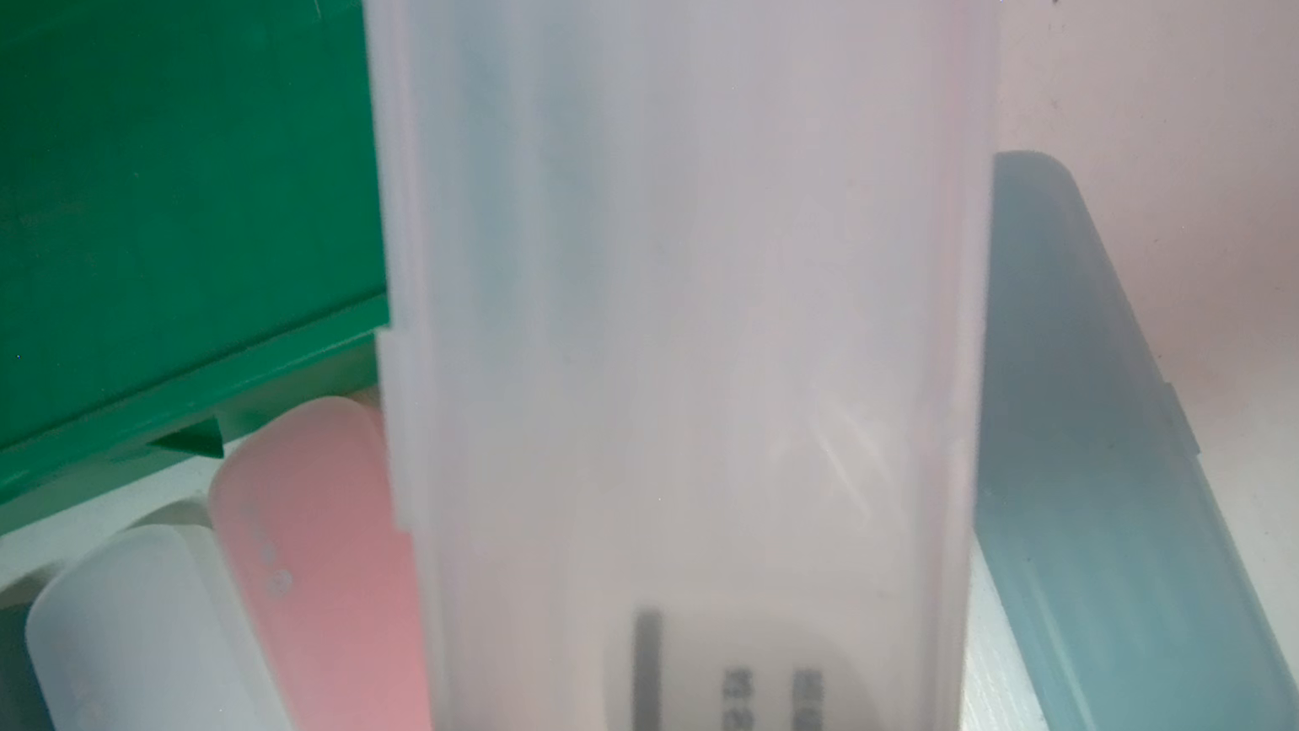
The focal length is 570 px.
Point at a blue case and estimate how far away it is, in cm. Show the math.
Pixel: (1168, 696)
Opposite edges: (976, 528), (1193, 440)
Apparent size = √((1193 - 976)² + (528 - 440)²) = 234 px
True size ≈ 8.9 cm
Distance = focal length × true size / apparent size = 570 × 8.9 / 234 = 21.7 cm
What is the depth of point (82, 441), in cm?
18.7
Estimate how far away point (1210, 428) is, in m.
0.22
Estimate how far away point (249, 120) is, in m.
0.26
